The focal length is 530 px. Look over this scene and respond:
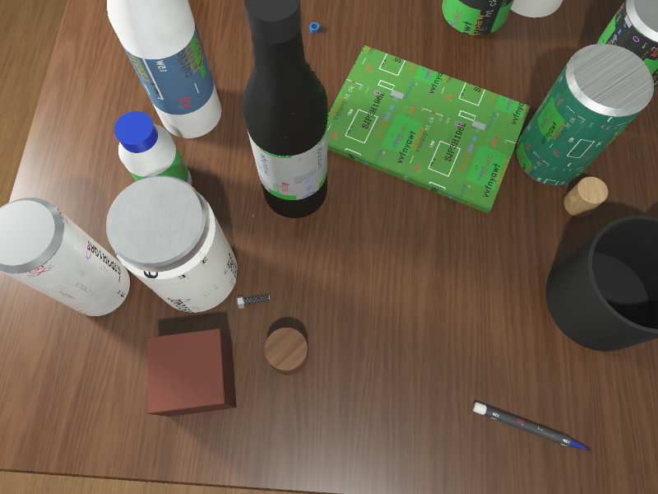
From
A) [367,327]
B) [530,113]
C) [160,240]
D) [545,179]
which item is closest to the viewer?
[160,240]

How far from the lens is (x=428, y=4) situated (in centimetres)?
57.9

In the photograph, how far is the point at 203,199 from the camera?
381mm

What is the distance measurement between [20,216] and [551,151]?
0.412 meters

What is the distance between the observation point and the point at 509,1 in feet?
1.721

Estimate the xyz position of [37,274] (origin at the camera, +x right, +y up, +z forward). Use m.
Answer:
(-0.190, -0.018, 0.348)

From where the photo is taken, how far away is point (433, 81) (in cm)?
53.4

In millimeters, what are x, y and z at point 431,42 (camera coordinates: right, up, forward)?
(108, 215, 562)

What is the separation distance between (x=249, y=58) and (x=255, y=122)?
0.736 ft

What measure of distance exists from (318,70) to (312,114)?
0.213 m

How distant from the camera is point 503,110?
1.716 ft

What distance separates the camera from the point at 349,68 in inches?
21.67

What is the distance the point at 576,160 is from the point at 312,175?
227 mm

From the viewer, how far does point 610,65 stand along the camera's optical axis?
1.330ft

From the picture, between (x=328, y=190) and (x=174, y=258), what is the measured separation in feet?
0.640

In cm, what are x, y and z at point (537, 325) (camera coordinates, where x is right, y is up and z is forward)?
(18.0, -6.8, 46.1)

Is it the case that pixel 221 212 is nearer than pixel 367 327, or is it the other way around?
pixel 367 327

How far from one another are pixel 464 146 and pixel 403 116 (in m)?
0.065

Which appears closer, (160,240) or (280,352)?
(160,240)

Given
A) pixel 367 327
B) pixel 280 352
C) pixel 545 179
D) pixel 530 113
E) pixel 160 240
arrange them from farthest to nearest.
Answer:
1. pixel 530 113
2. pixel 545 179
3. pixel 367 327
4. pixel 280 352
5. pixel 160 240

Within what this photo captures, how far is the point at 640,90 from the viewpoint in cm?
39.8

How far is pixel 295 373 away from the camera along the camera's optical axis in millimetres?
443

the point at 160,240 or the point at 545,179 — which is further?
the point at 545,179
